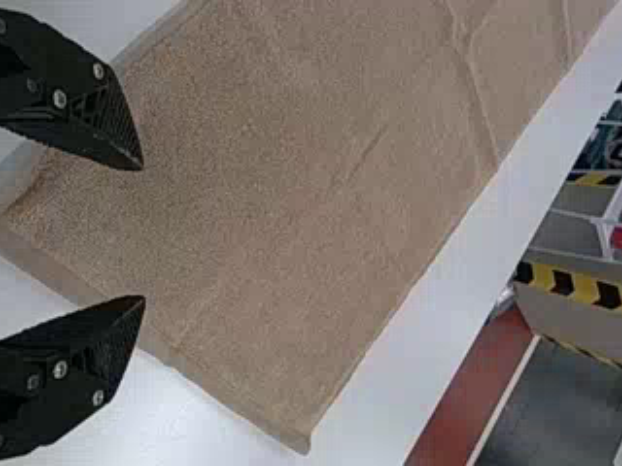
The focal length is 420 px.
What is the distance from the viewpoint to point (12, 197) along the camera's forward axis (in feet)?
0.75

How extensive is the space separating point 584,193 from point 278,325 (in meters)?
2.42

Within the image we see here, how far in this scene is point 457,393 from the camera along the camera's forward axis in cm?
232.0

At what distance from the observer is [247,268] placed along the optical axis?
1.079ft

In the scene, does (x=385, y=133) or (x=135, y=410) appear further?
(x=385, y=133)

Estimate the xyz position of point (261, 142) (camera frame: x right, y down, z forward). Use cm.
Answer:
(-3.7, -6.7, 31.3)

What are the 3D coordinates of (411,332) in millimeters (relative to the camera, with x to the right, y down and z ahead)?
(112, 112, 479)

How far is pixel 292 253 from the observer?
352 millimetres

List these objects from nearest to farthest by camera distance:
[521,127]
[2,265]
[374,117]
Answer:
[2,265], [374,117], [521,127]

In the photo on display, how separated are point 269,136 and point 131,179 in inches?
4.14

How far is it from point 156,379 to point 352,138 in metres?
0.25

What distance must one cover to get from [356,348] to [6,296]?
0.30m

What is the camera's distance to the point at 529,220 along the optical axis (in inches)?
23.55

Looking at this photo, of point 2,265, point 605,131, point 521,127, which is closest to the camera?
point 2,265

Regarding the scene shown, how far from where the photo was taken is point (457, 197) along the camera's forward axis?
472 mm

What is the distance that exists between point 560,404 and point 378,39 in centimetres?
401.0

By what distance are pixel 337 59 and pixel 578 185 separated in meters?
2.43

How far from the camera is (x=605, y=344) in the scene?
7.487 ft

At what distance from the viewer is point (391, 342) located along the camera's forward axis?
1.509 ft

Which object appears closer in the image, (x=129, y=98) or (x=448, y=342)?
(x=129, y=98)

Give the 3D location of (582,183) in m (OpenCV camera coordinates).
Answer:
(1.456, -0.267, 2.312)

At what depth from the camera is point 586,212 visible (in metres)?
2.20

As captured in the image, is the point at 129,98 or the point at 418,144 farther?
the point at 418,144
